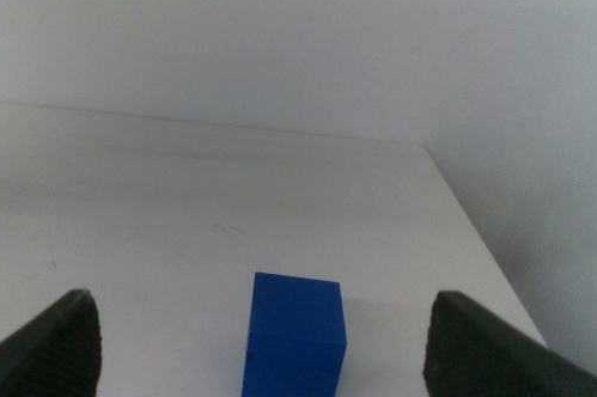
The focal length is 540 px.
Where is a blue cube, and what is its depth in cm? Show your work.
Pixel: (298, 336)
Endpoints: (249, 334), (345, 345)
Apparent size = sqrt((345 - 249)**2 + (345 - 334)**2) = 97 px
Actual size ~ 4.6 cm
Depth = focal length * actual size / apparent size = 540 * 4.6 / 97 = 25.6 cm
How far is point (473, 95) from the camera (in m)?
0.62
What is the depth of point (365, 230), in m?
0.46
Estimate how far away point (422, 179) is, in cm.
56.1
